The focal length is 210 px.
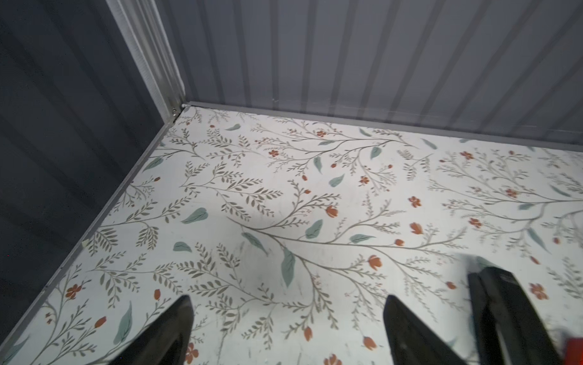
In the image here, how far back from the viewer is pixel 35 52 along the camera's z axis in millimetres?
227

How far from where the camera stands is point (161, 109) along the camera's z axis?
0.409 meters

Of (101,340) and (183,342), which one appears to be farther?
(101,340)

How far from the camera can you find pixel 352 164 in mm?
331

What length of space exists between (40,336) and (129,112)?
295 mm

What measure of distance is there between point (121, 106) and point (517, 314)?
0.527 meters

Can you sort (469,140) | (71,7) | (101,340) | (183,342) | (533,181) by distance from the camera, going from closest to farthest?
1. (183,342)
2. (101,340)
3. (71,7)
4. (533,181)
5. (469,140)

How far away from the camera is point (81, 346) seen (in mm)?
185

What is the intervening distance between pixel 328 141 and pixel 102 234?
1.082 feet

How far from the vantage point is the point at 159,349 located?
0.070 metres

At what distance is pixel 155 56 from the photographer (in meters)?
0.367

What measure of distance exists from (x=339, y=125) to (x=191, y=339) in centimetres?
35.2

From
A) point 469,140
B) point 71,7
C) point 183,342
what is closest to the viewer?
point 183,342

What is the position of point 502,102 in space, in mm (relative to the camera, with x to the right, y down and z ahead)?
(359, -127, 373)

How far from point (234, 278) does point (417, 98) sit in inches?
15.93

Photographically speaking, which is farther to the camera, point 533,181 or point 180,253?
point 533,181

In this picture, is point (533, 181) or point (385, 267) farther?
point (533, 181)

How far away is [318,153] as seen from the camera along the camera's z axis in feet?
1.125

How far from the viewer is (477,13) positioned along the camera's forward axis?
0.958 ft

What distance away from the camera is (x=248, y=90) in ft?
1.376

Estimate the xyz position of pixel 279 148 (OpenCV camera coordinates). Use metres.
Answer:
(-0.019, -0.051, 0.346)

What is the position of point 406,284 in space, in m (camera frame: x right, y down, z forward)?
(0.122, 0.102, 0.229)

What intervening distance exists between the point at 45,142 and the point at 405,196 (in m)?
0.452
